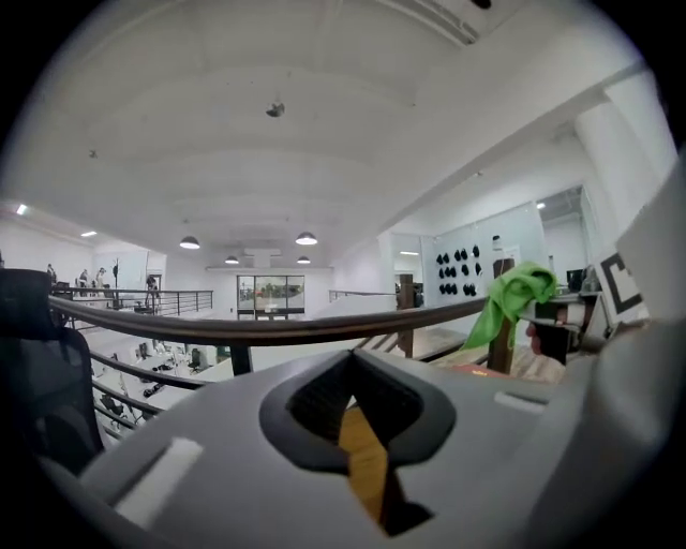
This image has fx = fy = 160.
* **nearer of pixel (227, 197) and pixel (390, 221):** Pixel (390, 221)
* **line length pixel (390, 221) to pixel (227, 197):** 3.88 meters
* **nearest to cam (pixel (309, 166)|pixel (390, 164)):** Pixel (390, 164)
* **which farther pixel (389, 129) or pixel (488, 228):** Pixel (488, 228)
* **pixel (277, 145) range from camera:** 2.24 meters
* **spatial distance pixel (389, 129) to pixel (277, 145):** 1.92 meters
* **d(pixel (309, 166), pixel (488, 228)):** 3.75 meters
